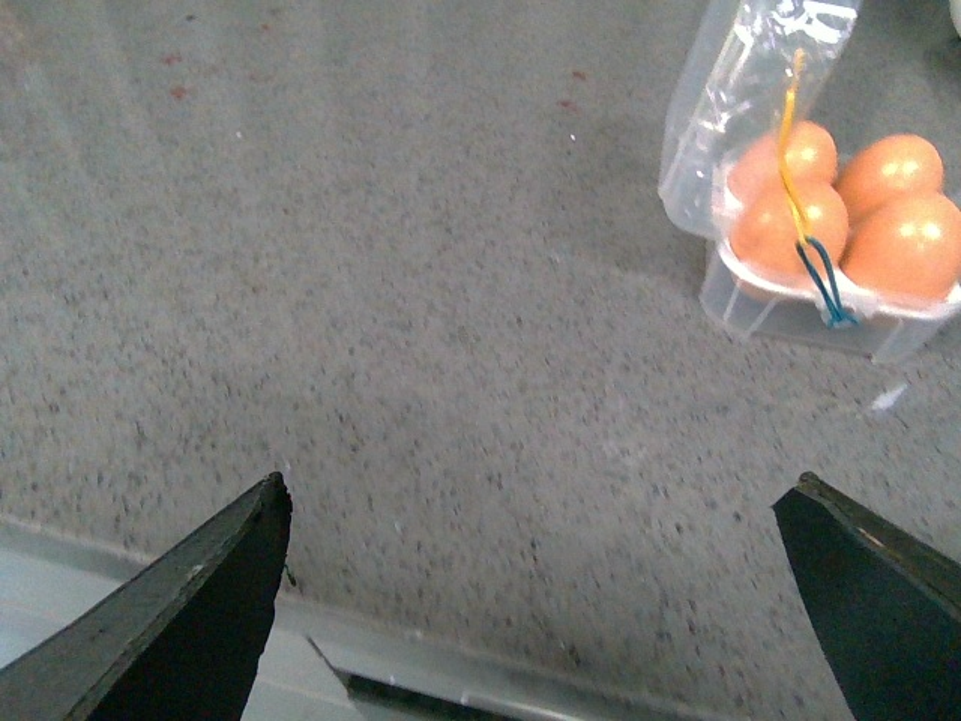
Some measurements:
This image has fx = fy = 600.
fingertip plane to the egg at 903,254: 13.7 centimeters
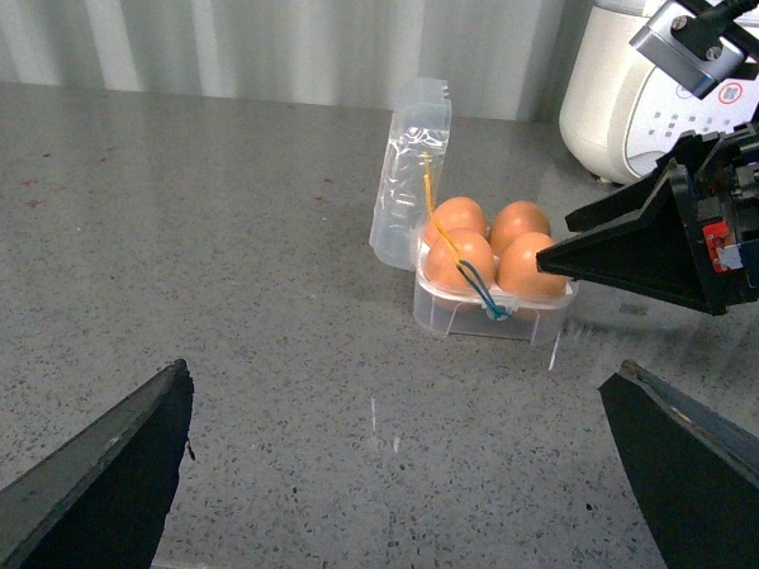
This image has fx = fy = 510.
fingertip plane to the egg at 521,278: 17.8 centimeters
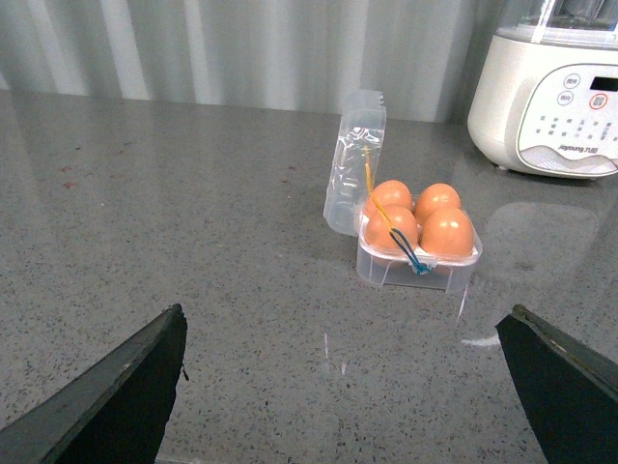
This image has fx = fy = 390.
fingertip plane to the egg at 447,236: 18.0 centimeters
